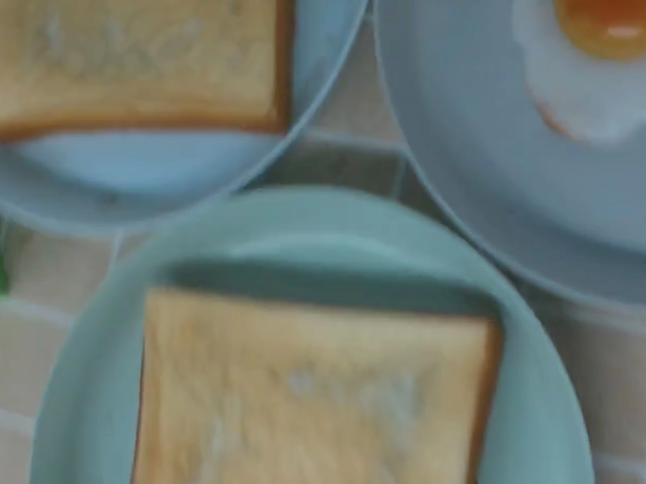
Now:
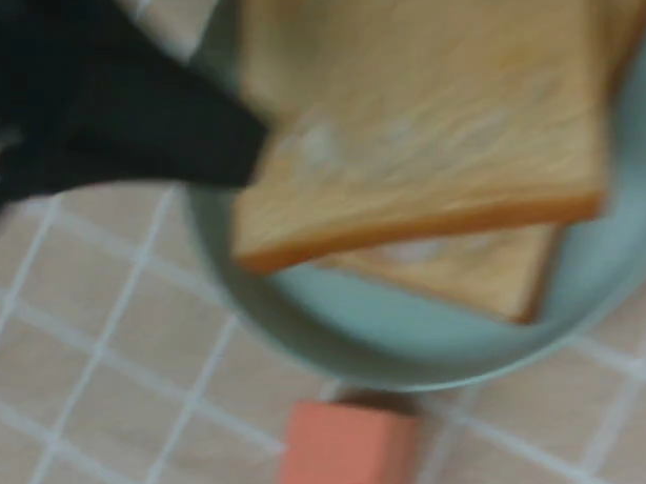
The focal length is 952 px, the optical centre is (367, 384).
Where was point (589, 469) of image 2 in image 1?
out of view
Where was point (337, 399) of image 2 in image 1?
out of view
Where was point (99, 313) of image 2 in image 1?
out of view
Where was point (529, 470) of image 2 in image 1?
out of view
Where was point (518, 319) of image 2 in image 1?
out of view
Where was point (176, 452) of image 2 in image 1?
out of view
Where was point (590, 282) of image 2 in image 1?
out of view
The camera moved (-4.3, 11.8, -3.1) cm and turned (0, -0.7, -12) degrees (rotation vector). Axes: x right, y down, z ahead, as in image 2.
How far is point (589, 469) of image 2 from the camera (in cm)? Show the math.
Same point in image 1: out of view, so can't triangulate
Depth by eye ≈ 31.8 cm
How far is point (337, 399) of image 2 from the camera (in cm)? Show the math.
Same point in image 1: out of view, so can't triangulate
Depth by eye ≈ 34.7 cm
